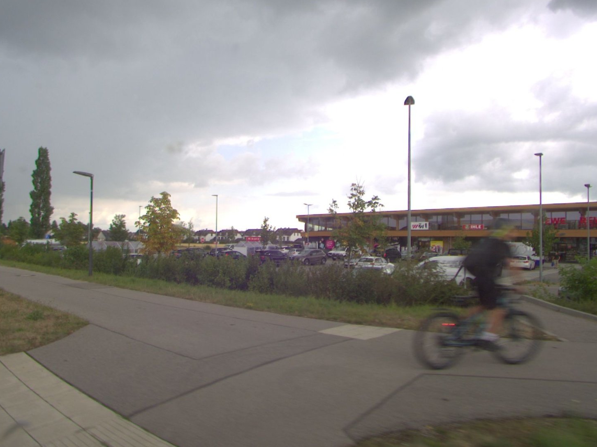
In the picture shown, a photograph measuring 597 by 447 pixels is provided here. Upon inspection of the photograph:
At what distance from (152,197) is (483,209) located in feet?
193

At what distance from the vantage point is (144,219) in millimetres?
22264

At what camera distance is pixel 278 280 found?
550 inches

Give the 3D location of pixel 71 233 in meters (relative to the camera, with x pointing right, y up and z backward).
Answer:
(-18.72, -0.80, -32.15)

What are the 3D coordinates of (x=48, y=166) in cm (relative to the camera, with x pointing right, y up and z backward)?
(-4378, 958, -6800)

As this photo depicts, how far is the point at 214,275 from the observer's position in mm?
14299

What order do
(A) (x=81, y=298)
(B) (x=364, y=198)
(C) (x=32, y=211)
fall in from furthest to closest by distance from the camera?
(C) (x=32, y=211)
(B) (x=364, y=198)
(A) (x=81, y=298)

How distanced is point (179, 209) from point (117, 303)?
635 inches

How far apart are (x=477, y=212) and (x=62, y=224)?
6242cm

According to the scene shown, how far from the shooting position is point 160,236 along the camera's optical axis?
21.6m

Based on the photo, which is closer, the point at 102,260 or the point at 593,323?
the point at 593,323

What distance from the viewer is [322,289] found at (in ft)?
39.3

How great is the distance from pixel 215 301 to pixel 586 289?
427 inches

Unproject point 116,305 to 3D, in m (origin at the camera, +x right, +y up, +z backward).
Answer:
(-3.93, -1.72, -8.47)

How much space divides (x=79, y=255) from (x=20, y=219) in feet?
78.4

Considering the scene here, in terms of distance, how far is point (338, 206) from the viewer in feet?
45.7

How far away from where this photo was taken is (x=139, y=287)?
11.9 metres

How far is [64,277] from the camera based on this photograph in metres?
15.8

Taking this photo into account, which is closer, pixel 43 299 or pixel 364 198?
pixel 43 299

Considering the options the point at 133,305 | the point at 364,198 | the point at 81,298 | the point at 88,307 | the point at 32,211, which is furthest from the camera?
the point at 32,211

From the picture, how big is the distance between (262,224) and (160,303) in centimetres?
3691

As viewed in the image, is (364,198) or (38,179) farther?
(38,179)

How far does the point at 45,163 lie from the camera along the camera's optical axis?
6754 cm
